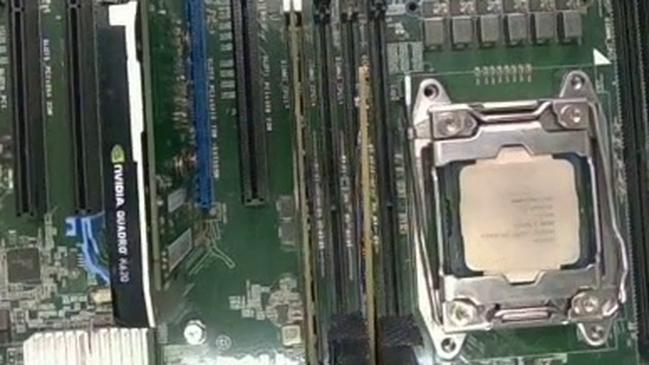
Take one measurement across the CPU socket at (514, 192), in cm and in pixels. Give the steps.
Physical size ≈ 8.2 cm
Edge pixels: (507, 102), (525, 324)
Size in the image = √((525 - 507)² + (324 - 102)²) = 223 px
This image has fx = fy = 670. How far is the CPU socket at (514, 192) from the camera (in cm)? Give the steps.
Depth = focal length × physical size / size in the image = 670 × 8.2 / 223 = 24.6 cm
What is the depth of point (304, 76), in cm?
24.8
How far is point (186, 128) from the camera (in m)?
0.22
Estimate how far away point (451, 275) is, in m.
0.24
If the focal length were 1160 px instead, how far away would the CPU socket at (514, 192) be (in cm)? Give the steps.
Depth = focal length × physical size / size in the image = 1160 × 8.2 / 223 = 42.7 cm
